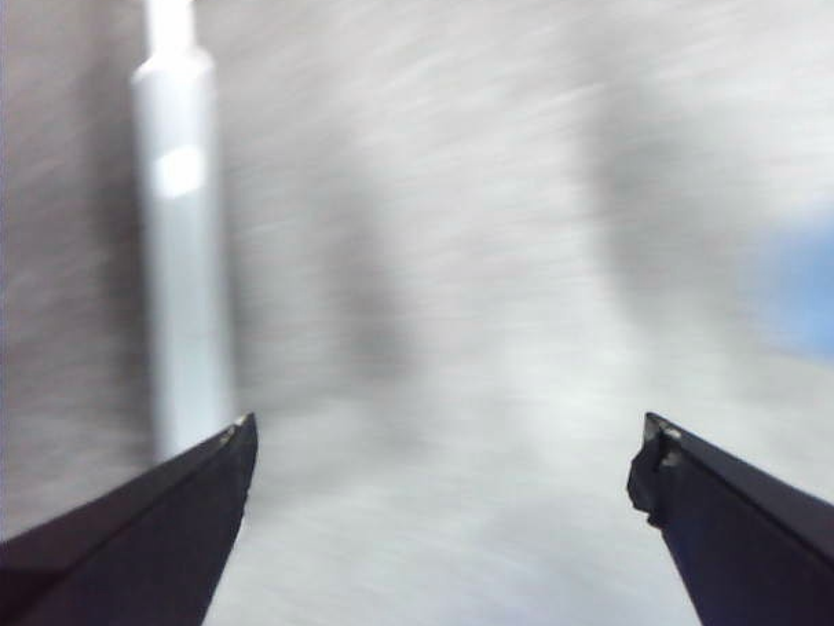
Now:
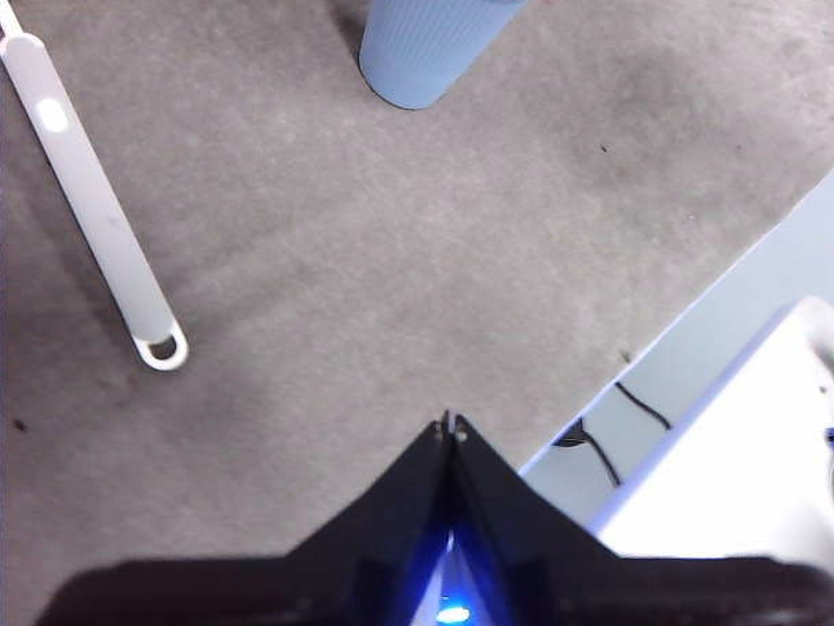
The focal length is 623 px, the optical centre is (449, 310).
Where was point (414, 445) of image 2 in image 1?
on the gripper
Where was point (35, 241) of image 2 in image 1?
[97, 327]
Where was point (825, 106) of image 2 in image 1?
out of view
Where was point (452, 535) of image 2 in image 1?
on the gripper
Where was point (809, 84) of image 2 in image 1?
out of view
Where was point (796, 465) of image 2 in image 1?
out of view
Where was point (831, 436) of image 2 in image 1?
out of view
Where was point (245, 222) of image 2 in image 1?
[361, 357]
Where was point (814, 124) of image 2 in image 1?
out of view
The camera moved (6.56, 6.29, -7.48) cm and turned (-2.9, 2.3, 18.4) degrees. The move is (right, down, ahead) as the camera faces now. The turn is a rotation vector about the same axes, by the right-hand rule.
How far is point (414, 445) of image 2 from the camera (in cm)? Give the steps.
Match in image 1: it moves with the camera, so can't triangulate
Depth by eye ≈ 11.5 cm
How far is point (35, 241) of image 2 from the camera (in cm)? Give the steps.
Match in image 1: (97, 327)
Lens distortion: small
Without the rotation = (97, 327) rotated by (2.9, -2.3, -18.4) degrees = (84, 412)
Shift in y = 412 - 241 = 171 px
Pixels from centre = 412 - 310 = 102 px
Depth = (focal length · move down - pixels from centre · move ahead) / shift = (623 · 6.29 - 102 · (-7.48)) / 171 = (3918.67 - (-762.96)) / 171 = 4681.63 / 171 = 27.4 cm
